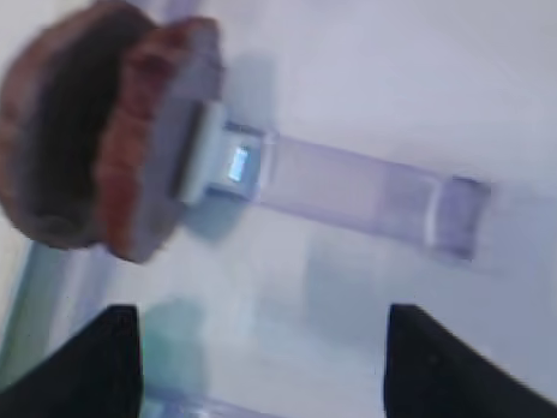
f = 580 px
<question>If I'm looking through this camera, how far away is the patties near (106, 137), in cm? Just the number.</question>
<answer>16.8</answer>
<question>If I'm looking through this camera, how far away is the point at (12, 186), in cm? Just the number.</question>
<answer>18.0</answer>
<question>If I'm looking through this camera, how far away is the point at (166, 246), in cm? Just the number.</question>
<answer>26.7</answer>
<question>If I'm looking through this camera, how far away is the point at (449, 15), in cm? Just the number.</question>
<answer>25.5</answer>
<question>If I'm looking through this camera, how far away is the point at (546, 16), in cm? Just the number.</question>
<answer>25.2</answer>
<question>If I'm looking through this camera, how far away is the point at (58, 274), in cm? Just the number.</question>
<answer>27.2</answer>
